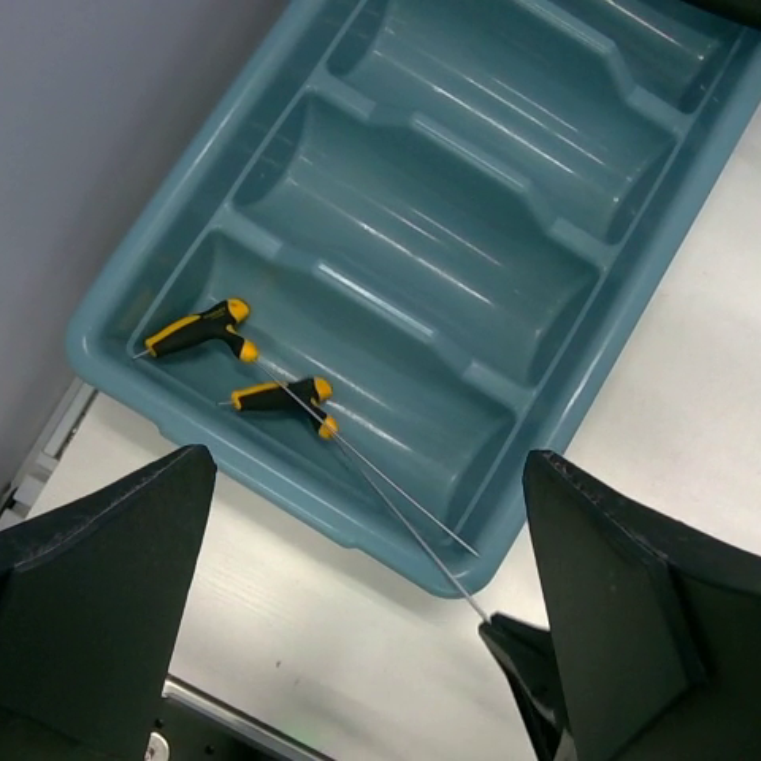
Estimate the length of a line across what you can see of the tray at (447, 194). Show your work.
True span: about 29.6 cm
Opposite edges: (221, 103), (630, 332)
Apparent span = sqrt((630 - 221)^2 + (332 - 103)^2) = 469 px
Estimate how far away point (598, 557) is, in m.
0.097
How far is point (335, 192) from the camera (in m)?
0.472
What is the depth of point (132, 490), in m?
0.111
